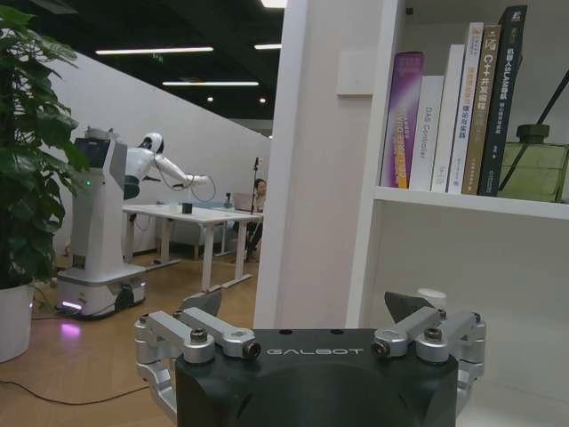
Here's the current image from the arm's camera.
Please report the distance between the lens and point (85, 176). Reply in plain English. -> The range from the camera to point (85, 176) is 2.41 m.
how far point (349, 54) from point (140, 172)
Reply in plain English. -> The 3D distance between point (349, 54) and point (140, 172) comes to 2.45 m.
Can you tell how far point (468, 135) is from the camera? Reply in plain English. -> The distance between the camera and point (468, 135) comes out to 0.49 m.
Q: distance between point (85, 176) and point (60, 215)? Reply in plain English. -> Taking depth into account, point (85, 176) and point (60, 215) are 0.50 m apart.
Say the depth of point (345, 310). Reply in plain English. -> In this image, the depth of point (345, 310) is roughly 0.77 m.
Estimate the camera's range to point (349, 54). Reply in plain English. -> The distance between the lens and point (349, 54) is 0.73 m.
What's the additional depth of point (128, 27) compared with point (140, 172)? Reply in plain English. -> The depth of point (128, 27) minus the depth of point (140, 172) comes out to 3.62 m.
